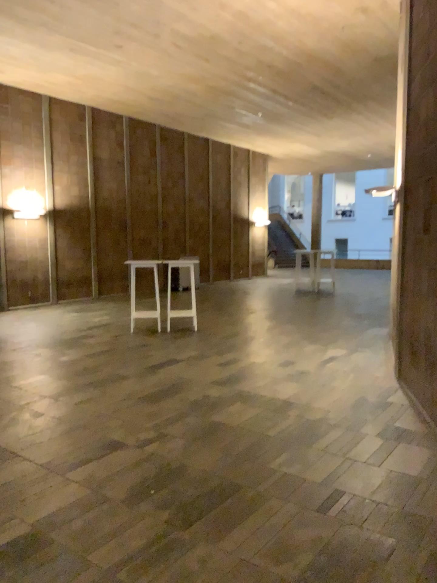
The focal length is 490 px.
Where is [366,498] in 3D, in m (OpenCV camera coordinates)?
(0.88, 1.25, 2.91)

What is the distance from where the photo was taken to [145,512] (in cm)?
278

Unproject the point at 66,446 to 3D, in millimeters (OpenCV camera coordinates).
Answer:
(-1144, 1167, 3639)

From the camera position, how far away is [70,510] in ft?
9.20

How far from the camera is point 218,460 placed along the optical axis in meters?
3.41

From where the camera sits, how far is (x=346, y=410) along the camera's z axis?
4.32 m

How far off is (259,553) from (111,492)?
1.03m

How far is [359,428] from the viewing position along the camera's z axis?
12.9 feet

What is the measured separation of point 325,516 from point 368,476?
1.96 ft

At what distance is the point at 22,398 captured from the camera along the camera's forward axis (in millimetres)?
4695

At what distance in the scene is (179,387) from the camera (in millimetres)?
4984

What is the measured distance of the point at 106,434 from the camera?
3.83 meters

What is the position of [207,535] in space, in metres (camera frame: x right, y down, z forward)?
(-0.06, 1.29, 2.57)

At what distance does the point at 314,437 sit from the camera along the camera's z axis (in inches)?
149
